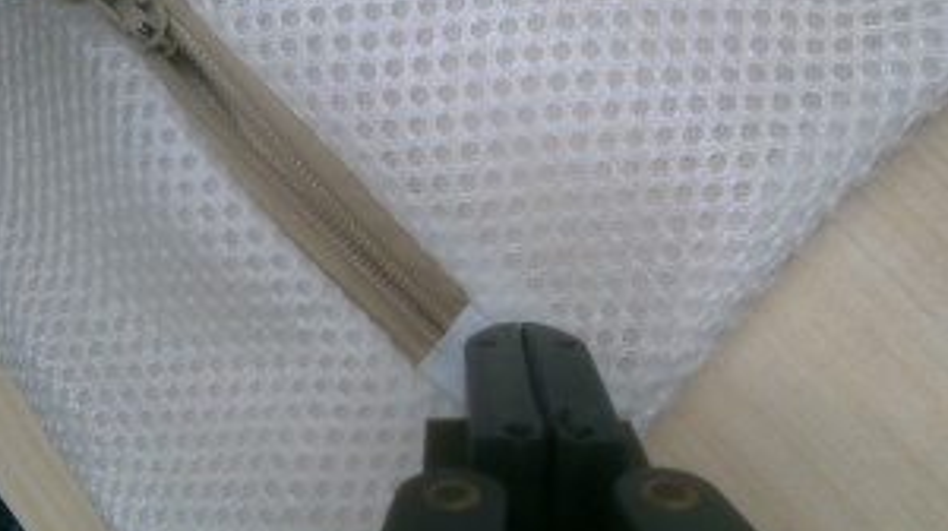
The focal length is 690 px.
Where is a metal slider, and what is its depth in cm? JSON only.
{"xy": [137, 14], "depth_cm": 11.7}
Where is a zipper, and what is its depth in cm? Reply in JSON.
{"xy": [311, 197], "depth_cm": 11.4}
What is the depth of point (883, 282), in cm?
10.5
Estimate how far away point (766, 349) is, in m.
0.108
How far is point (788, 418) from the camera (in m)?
0.107
